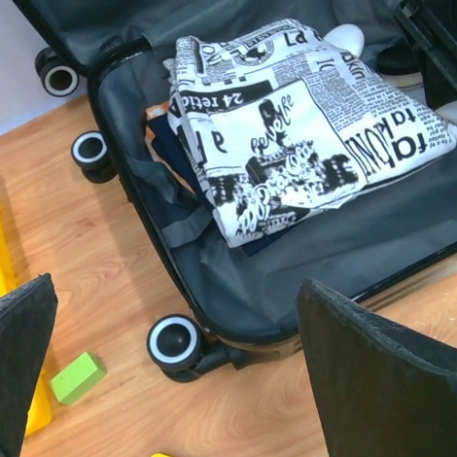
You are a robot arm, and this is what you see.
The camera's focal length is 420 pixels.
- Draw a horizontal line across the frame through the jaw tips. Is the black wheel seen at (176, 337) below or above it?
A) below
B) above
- A
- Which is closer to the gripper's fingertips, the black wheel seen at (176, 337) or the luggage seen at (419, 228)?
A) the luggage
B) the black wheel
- B
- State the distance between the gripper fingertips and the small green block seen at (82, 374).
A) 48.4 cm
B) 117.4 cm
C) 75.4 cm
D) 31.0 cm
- D
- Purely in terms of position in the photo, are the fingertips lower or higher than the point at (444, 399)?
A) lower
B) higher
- B
